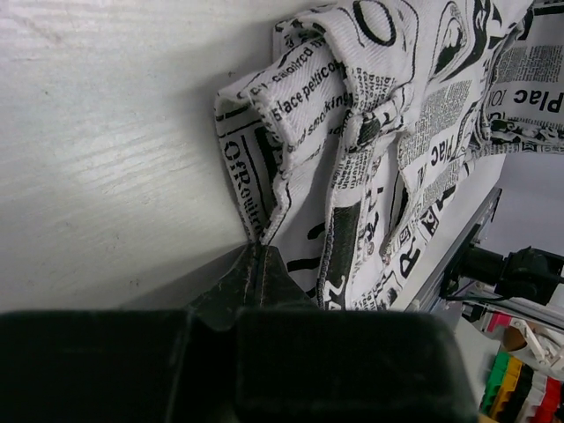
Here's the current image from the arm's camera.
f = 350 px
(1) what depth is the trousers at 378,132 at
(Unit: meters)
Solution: 0.128 meters
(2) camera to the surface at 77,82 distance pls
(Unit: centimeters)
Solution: 8.0 centimeters
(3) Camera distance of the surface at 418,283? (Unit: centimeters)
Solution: 44.0 centimeters
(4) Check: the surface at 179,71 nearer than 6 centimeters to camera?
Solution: No
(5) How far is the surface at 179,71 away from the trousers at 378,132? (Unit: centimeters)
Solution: 7.3 centimeters
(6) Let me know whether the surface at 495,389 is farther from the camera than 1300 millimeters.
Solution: Yes
